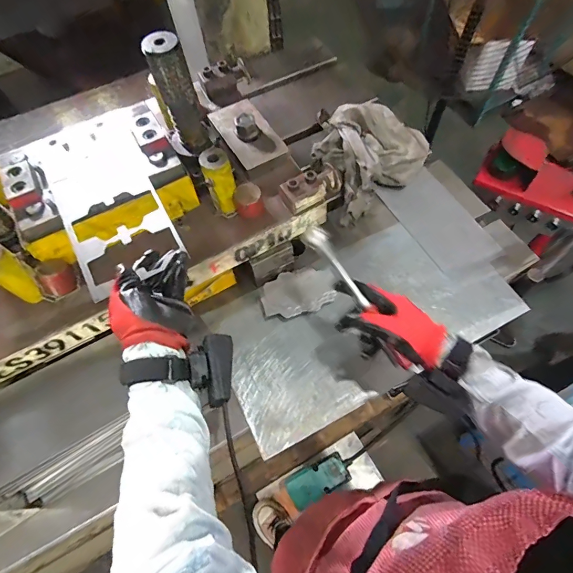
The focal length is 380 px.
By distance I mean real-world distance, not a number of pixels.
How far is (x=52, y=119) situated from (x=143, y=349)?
1204 millimetres

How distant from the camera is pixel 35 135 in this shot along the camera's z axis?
119.8 cm

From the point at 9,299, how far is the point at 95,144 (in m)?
0.246

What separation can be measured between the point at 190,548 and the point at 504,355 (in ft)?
5.415

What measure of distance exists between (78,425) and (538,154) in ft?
3.918

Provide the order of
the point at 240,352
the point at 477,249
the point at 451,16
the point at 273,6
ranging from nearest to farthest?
the point at 240,352 < the point at 477,249 < the point at 273,6 < the point at 451,16

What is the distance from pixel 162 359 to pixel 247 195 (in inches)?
11.22

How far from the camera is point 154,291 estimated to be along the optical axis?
45.4 centimetres

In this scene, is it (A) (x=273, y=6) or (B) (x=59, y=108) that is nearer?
(B) (x=59, y=108)

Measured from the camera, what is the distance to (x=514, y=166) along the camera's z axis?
1026 millimetres

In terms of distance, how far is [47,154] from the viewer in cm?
55.6

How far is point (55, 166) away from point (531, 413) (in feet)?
2.173

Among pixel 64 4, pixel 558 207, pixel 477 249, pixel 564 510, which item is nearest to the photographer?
pixel 564 510

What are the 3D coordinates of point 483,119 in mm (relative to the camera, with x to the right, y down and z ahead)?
(1260, -1065, 2410)

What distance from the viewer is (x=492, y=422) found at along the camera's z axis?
41.6cm

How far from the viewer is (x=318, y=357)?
2.032 feet

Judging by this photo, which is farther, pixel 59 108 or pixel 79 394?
pixel 59 108

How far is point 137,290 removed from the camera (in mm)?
412

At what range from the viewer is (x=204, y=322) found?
651 mm

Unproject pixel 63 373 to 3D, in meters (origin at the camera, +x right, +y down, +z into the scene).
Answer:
(-0.315, 0.124, 0.549)

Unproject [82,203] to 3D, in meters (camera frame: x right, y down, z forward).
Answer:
(-0.266, -0.108, 0.511)
